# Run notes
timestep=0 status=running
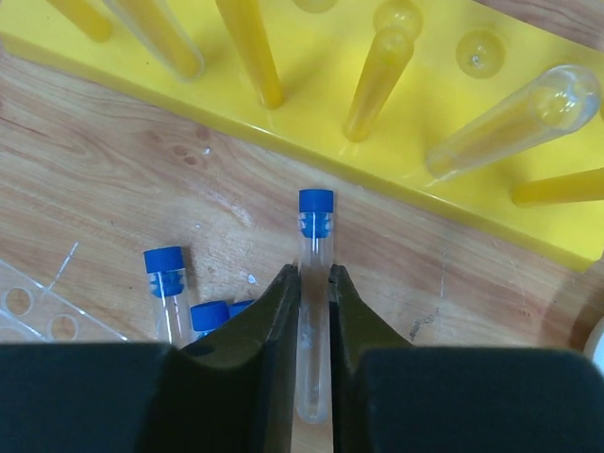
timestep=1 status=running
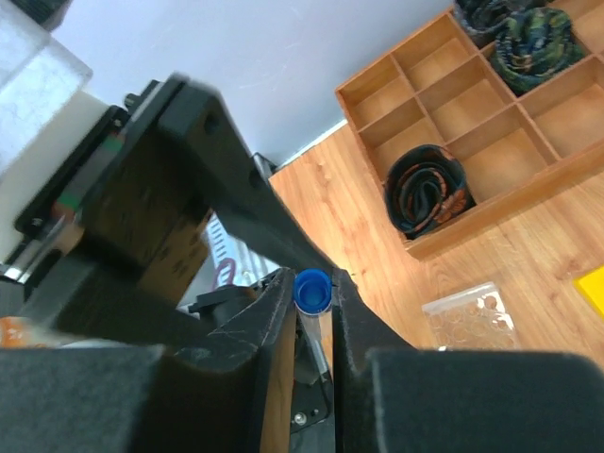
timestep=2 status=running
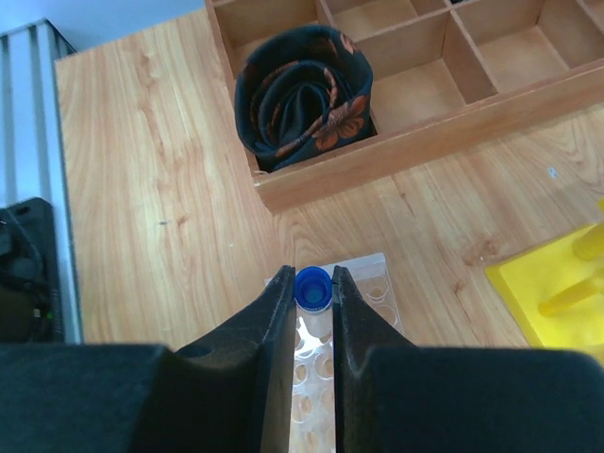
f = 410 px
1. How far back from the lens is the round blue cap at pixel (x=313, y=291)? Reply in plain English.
Roughly 12.7 centimetres from the viewpoint.
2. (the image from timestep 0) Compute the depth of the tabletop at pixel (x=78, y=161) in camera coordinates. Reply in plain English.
15.8 centimetres from the camera.
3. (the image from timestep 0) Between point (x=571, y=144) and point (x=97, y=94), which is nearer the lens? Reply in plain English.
It looks like point (x=571, y=144) is nearer.
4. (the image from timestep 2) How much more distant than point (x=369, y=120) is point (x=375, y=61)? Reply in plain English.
5.0 centimetres more distance.
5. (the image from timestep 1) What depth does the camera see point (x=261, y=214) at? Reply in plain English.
17.1 centimetres from the camera.
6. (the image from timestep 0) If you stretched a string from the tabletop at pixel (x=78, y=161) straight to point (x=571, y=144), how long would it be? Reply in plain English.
I get 18.3 centimetres.
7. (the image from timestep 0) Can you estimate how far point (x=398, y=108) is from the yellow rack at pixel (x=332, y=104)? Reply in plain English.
Approximately 2.3 centimetres.
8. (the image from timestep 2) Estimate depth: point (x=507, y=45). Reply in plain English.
Around 31.8 centimetres.
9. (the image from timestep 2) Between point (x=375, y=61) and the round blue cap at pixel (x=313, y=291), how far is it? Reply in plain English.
Around 24.4 centimetres, point to point.
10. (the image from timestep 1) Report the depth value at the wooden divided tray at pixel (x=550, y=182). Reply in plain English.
Somewhere near 38.4 centimetres.
